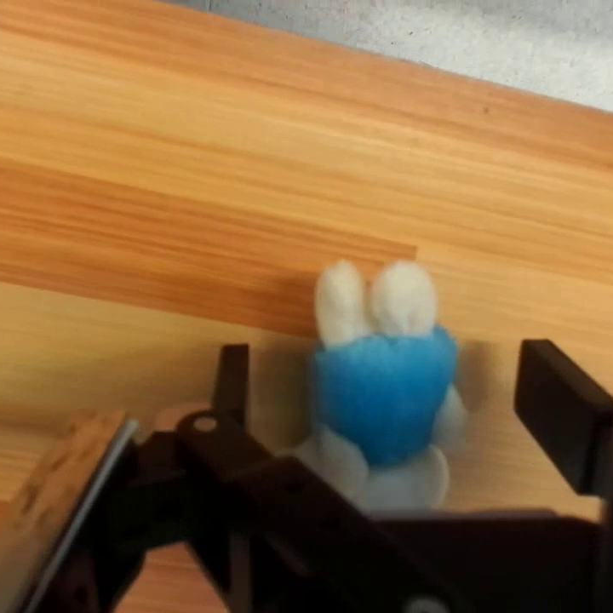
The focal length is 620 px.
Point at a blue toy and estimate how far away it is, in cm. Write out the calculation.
Location: (388, 415)
Edge pixels: (312, 376), (458, 394)
Size in the image = √((458 - 312)² + (394 - 376)²) = 147 px
Physical size ≈ 4.4 cm
Distance from the camera = focal length × physical size / size in the image = 620 × 4.4 / 147 = 18.6 cm
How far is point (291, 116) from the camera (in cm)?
18.2
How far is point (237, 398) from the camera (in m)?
0.130
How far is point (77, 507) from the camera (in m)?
0.095
